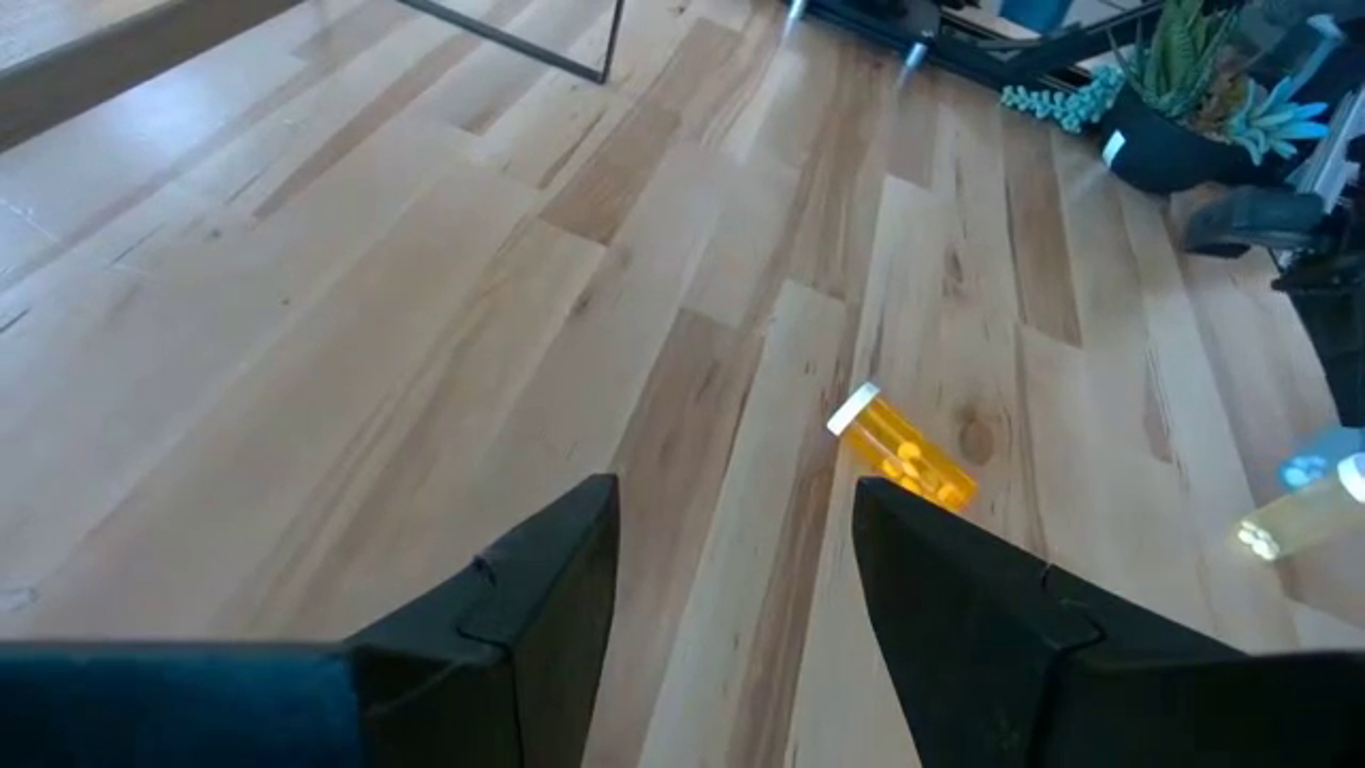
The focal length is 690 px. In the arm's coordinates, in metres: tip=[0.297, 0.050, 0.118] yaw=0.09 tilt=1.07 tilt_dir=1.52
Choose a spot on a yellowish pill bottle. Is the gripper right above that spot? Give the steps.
Yellowish pill bottle: at (864, 425)
Where the gripper would land: (610, 732)
Error right in the picture: about 0.099 m
Error up in the picture: about 0.126 m
Picture right, in the arm's axes = (cos(yaw), sin(yaw)) = (cos(0.09), sin(0.09)) = (0.996, 0.090)
Picture up, in the arm's axes = (-sin(yaw), cos(yaw)) = (-0.090, 0.996)
Move = error right * picture right + error up * picture up = 0.099 * (0.996, 0.090) + 0.126 * (-0.090, 0.996) = (0.087, 0.134) m
New position = tip + move = (0.297, 0.050) + (0.087, 0.134) = (0.384, 0.184) m
Length of the move = sqrt(0.087^2 + 0.134^2) = 0.160 m
Lined up (within 0.02 m)? 0.160 >= 0.02, so no
